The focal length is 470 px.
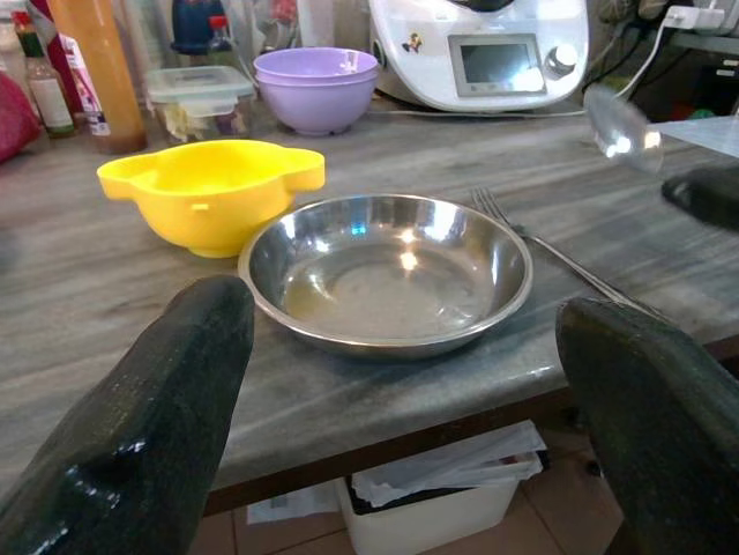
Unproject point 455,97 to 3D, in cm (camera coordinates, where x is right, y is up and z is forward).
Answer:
(10.2, 22.0, 57.2)

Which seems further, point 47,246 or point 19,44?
point 19,44

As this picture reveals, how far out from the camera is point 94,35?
17.15 inches

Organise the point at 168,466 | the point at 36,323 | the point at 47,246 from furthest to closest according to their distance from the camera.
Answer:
the point at 47,246
the point at 36,323
the point at 168,466

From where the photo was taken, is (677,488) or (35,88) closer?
(677,488)

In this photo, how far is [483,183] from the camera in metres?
0.430

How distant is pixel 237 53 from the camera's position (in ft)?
2.108

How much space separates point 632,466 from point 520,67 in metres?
0.618

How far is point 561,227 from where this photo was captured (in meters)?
0.358

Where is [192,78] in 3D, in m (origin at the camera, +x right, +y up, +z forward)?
(-0.206, 0.223, 0.521)

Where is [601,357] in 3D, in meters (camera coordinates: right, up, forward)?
(0.041, -0.015, 0.083)

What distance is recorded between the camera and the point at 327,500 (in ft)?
2.933

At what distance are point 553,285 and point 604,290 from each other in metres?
0.030

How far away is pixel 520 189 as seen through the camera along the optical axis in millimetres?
420

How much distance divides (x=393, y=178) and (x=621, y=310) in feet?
1.205

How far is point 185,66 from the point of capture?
647mm

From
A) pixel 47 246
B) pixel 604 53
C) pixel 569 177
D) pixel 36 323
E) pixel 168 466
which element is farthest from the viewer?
pixel 604 53

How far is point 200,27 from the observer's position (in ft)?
2.027

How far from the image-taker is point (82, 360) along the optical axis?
23.5 cm

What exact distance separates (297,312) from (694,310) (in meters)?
0.233

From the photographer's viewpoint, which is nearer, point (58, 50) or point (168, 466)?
point (168, 466)

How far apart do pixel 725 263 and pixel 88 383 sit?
39.9 centimetres
